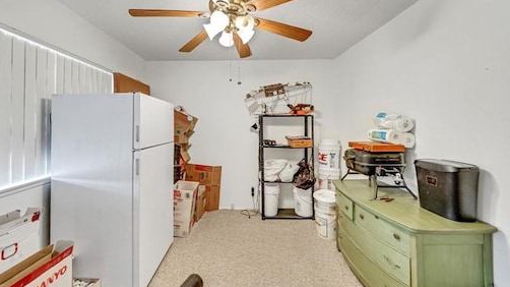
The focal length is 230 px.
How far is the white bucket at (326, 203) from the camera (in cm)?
267.2
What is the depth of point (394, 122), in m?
2.020
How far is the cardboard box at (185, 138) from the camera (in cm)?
332.4
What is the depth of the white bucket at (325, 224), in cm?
262.7
